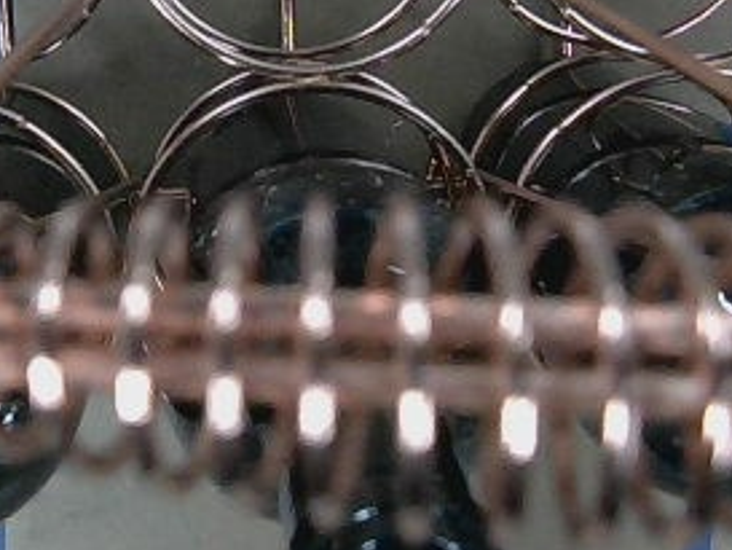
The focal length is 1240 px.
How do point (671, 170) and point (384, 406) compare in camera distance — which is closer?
point (384, 406)

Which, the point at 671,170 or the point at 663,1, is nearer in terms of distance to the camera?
the point at 671,170

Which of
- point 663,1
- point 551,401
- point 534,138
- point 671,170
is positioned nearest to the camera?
point 551,401

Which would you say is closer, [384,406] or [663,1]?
[384,406]

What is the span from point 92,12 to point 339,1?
0.076m

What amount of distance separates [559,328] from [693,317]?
15 mm

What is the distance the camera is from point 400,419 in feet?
0.494

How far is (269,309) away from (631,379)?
0.138ft

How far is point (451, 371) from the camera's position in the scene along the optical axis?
0.144 m

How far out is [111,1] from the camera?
372 millimetres

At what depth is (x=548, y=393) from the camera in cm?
14.3

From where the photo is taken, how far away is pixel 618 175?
0.270 metres

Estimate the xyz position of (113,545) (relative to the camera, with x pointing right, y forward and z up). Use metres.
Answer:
(-0.083, 0.413, -0.089)

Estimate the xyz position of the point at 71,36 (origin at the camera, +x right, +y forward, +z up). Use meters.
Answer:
(-0.089, 0.368, 0.072)

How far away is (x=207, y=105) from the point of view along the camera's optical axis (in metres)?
0.382

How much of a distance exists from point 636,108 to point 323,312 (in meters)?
0.194

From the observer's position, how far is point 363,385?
14.4 centimetres

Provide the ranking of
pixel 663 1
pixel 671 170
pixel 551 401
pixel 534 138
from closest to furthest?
pixel 551 401 < pixel 671 170 < pixel 534 138 < pixel 663 1

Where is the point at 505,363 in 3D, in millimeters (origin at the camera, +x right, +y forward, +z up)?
(16, 143, -10)

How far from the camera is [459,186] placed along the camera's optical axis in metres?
0.339

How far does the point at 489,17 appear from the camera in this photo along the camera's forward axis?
385 mm

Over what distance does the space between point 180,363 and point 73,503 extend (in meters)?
0.283

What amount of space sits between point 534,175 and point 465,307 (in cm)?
16.9
